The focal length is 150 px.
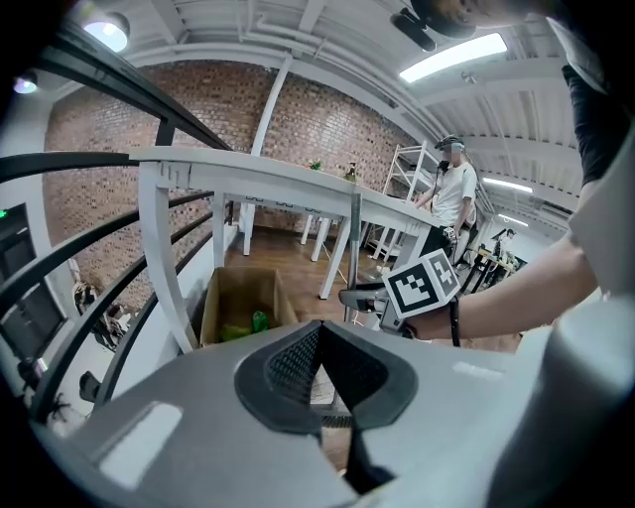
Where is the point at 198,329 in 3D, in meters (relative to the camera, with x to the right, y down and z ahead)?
(-0.605, 0.387, 0.583)

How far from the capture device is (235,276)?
0.674 m

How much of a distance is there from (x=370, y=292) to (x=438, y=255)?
0.117 meters

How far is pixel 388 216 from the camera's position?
0.375m

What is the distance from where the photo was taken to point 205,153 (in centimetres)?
18.2

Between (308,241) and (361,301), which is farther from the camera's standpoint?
(308,241)

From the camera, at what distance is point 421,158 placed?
1671mm

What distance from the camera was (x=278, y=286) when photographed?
0.684 m

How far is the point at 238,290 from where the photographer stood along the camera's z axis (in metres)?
0.704

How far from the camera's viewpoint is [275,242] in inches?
69.37

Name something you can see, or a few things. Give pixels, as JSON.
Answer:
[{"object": "handle", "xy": [354, 238]}]

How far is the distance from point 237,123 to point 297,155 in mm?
870

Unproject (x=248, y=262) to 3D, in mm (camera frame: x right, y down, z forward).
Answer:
(-628, 83, 1251)

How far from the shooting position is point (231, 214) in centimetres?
164.9

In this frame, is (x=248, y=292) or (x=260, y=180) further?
(x=248, y=292)

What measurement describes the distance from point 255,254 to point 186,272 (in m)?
0.718

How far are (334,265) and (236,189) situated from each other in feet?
2.589

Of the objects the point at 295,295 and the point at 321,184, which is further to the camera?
the point at 295,295
